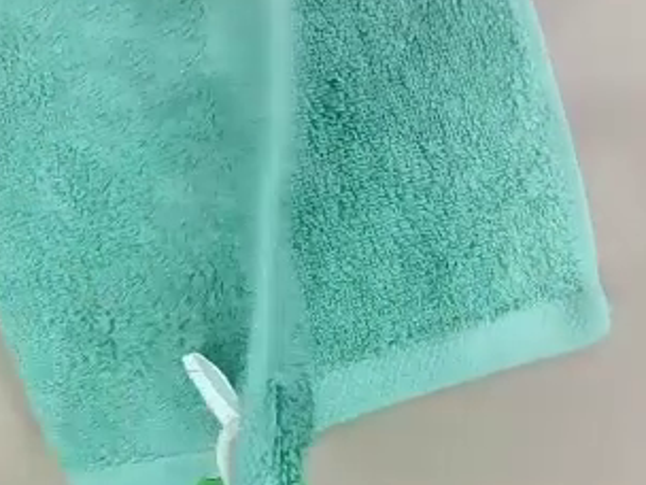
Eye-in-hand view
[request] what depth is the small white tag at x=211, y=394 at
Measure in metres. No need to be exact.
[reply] 0.23
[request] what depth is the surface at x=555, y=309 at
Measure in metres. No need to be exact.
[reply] 0.25
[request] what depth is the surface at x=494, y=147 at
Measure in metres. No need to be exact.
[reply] 0.23
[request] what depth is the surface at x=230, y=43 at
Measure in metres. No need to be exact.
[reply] 0.22
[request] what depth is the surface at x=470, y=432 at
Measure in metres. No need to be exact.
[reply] 0.25
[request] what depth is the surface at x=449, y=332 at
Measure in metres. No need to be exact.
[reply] 0.24
